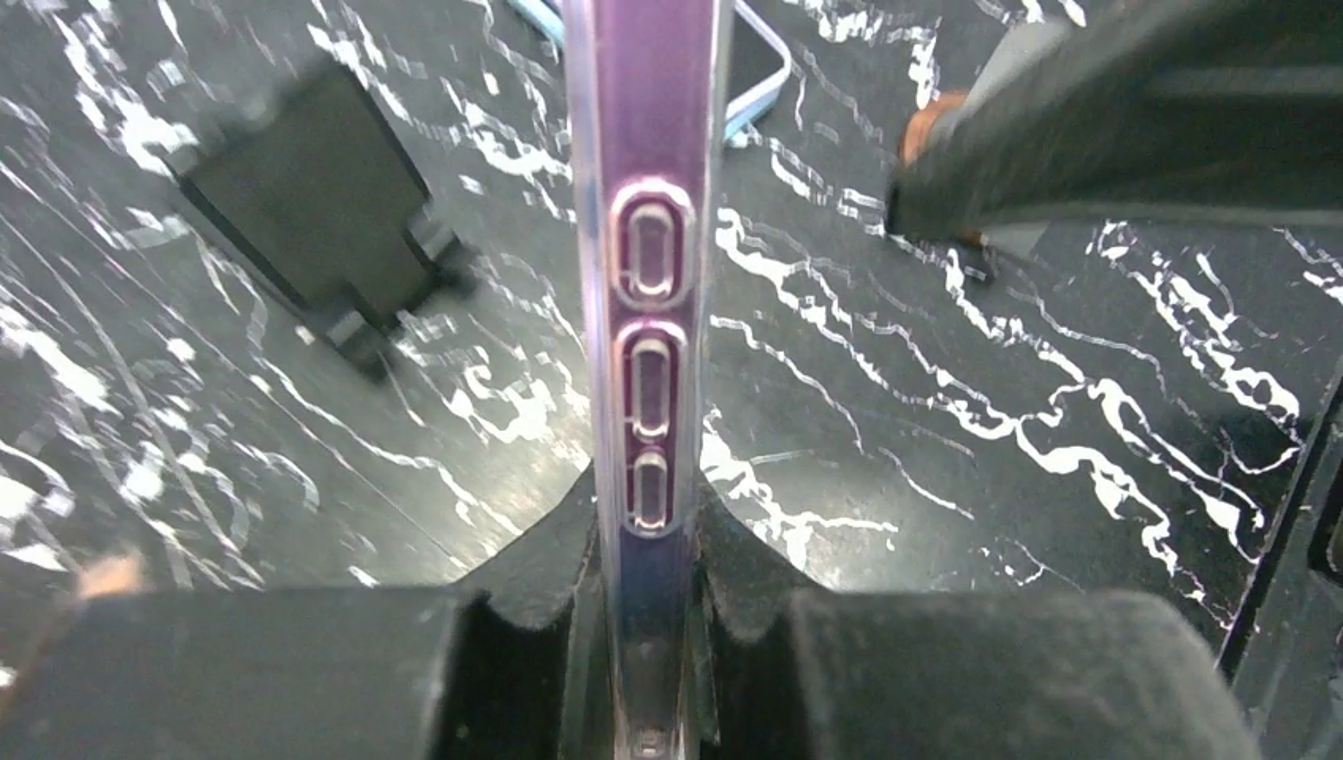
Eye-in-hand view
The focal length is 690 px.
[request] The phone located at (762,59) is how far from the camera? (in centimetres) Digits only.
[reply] 36.5
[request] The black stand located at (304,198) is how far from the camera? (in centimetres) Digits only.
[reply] 23.5
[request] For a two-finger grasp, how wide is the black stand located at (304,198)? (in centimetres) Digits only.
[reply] 7.0
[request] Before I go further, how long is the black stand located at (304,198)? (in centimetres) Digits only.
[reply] 10.0
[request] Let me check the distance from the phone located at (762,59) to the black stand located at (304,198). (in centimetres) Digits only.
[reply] 24.7
